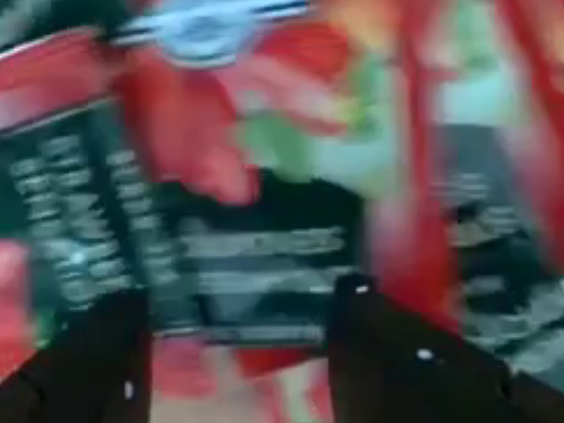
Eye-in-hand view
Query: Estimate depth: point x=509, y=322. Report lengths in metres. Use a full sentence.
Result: The camera sees point x=509, y=322 at a depth of 0.130 metres.
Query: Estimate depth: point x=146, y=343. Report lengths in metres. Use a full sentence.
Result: The camera sees point x=146, y=343 at a depth of 0.088 metres.
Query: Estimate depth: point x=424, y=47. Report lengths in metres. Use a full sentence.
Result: The camera sees point x=424, y=47 at a depth of 0.117 metres.
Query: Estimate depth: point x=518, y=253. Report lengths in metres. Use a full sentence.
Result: The camera sees point x=518, y=253 at a depth of 0.126 metres.
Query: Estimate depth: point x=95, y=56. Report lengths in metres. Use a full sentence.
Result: The camera sees point x=95, y=56 at a depth of 0.117 metres.
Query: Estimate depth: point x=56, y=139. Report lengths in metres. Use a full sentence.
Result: The camera sees point x=56, y=139 at a depth of 0.122 metres.
